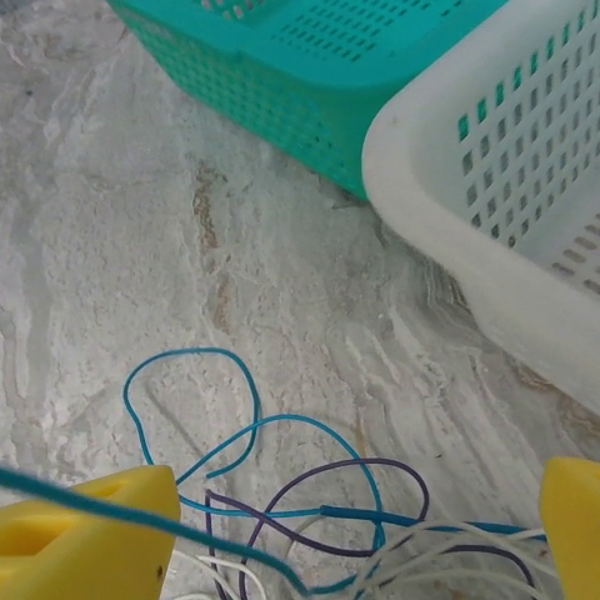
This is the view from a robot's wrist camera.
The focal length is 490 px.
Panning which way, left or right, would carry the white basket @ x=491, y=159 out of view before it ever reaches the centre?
left
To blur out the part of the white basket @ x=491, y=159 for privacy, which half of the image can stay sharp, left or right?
left
